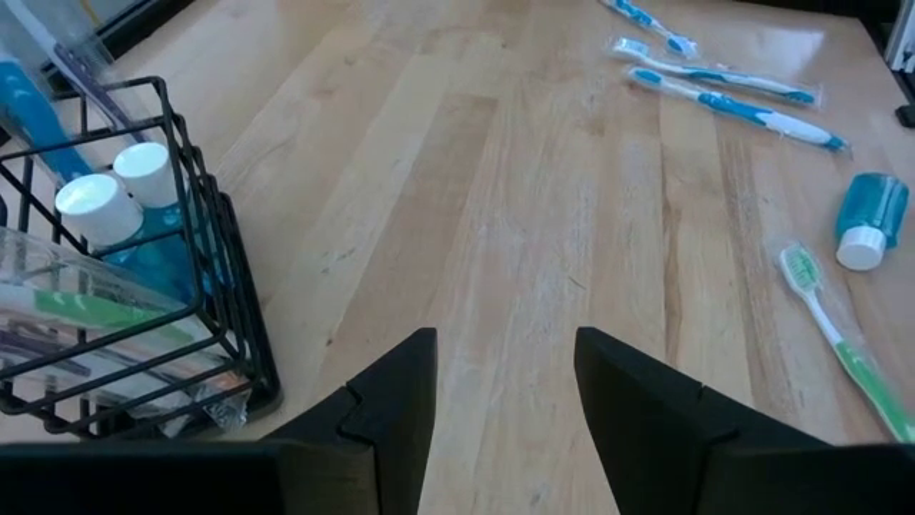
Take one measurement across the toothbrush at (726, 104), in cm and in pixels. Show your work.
Actual span ≈ 19.2 cm
Edge pixels: (630, 71), (849, 147)
Span in the image = √((849 - 630)² + (147 - 71)²) = 232 px
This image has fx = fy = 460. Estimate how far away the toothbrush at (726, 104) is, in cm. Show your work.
Distance from the camera = focal length × actual span / span in the image = 460 × 19.2 / 232 = 38.1 cm
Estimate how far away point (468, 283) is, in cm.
28.8
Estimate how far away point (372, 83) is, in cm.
41.1
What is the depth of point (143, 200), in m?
0.197
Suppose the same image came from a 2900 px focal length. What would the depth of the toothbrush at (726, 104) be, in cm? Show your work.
Distance from the camera = focal length × actual span / span in the image = 2900 × 19.2 / 232 = 240.0 cm
